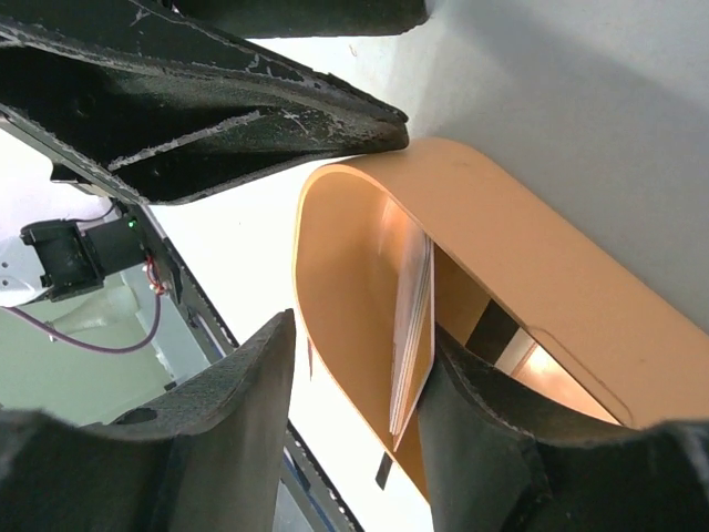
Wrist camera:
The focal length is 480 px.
| point (x=389, y=276) depth value | 19 cm |
| point (x=708, y=236) vs point (x=206, y=180) farther | point (x=206, y=180) |
| point (x=389, y=276) → point (x=449, y=278) length | 3 cm |
| measured depth of point (x=449, y=278) | 17 cm |
| depth to point (x=689, y=381) | 10 cm |
| point (x=369, y=106) to point (x=708, y=236) dist | 8 cm |
| point (x=449, y=451) depth estimate | 9 cm |
